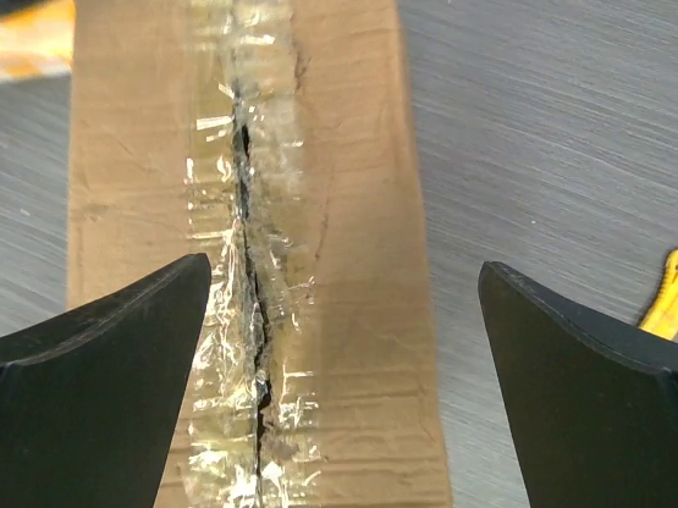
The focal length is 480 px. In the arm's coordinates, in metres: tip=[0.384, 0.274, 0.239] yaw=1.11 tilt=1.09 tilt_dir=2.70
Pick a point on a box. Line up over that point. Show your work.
Box: pixel (243, 136)
Where the gripper would land: (347, 283)
Offset right in the picture ≈ -0.046 m
Offset up in the picture ≈ 0.063 m
Picture right, in the arm's axes = (cos(yaw), sin(yaw)) = (cos(1.11), sin(1.11)) = (0.445, 0.896)
Picture up, in the arm's axes = (-sin(yaw), cos(yaw)) = (-0.896, 0.445)
Move = offset right × picture right + offset up × picture up = -0.046 × (0.445, 0.896) + 0.063 × (-0.896, 0.445) = (-0.077, -0.013) m
Goal = tip + move = (0.384, 0.274) + (-0.077, -0.013) = (0.307, 0.261) m
Length of the move = √((-0.077)² + (-0.013)²) = 0.078 m
Already lined up (within 0.02 m)? 0.078 ≥ 0.02, so no
